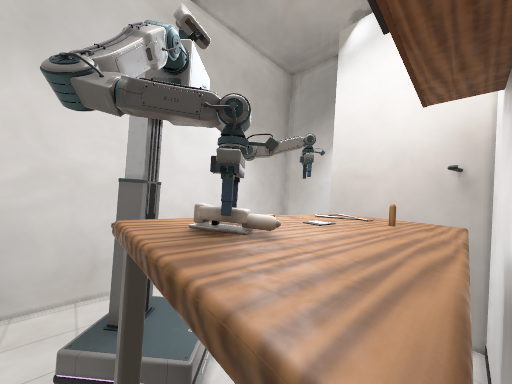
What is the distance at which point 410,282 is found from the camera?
21.5cm

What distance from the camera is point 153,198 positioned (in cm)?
96.8

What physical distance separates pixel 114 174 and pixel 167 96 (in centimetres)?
152.9

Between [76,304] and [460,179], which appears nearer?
[460,179]

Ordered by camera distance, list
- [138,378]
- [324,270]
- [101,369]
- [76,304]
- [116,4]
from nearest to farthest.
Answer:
1. [324,270]
2. [138,378]
3. [101,369]
4. [76,304]
5. [116,4]

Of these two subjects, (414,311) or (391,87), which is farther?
(391,87)

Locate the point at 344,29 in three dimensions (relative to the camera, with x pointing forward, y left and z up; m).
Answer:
(1.981, -0.882, 1.620)

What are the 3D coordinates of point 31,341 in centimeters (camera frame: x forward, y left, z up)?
(109.2, 123.4, -82.2)

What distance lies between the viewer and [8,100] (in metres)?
1.23

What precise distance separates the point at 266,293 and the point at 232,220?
0.25m

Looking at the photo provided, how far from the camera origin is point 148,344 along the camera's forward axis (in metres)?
0.79

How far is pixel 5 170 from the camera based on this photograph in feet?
4.02

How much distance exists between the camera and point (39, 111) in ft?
4.31

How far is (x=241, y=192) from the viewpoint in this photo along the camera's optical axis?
2507 millimetres

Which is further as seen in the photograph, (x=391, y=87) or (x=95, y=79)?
(x=391, y=87)

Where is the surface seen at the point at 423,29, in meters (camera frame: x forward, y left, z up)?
(0.672, -0.567, 0.550)

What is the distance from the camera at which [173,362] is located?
72.1cm

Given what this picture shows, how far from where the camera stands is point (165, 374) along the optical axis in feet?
2.34

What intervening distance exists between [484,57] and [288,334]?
1254 millimetres

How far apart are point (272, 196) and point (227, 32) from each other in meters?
2.08

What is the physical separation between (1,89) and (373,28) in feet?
9.17

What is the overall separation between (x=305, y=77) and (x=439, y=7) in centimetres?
259.9

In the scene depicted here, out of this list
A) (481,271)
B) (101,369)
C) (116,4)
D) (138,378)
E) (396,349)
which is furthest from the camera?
(116,4)
